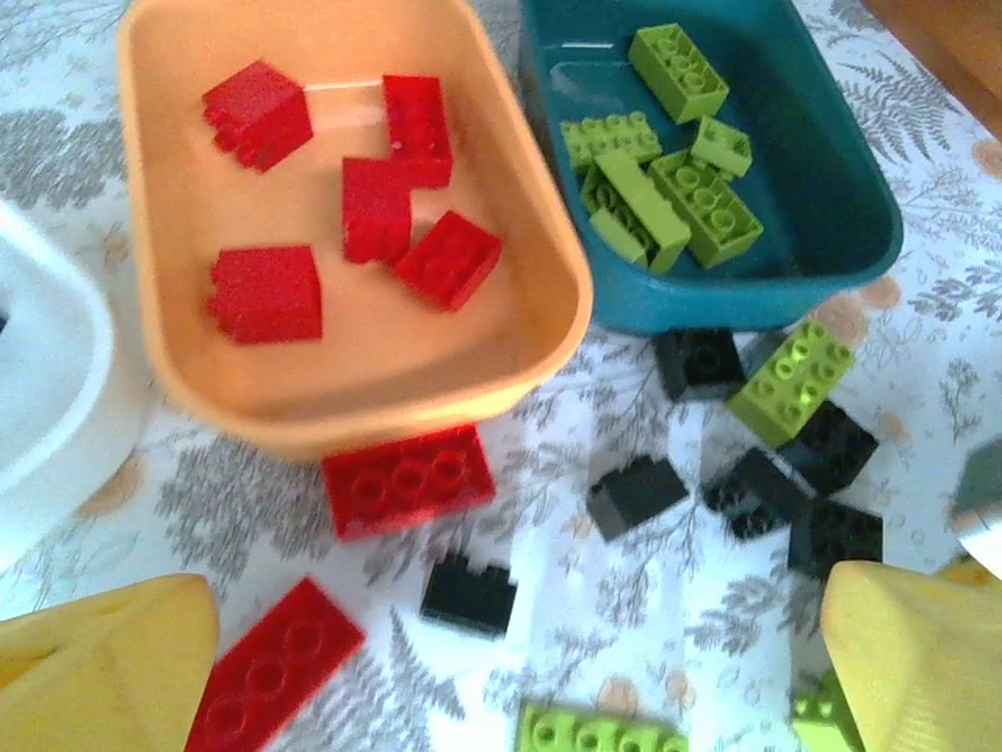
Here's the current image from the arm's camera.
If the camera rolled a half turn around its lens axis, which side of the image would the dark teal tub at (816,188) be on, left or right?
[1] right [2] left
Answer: [2] left
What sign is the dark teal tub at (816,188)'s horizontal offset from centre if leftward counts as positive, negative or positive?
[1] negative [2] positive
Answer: [1] negative
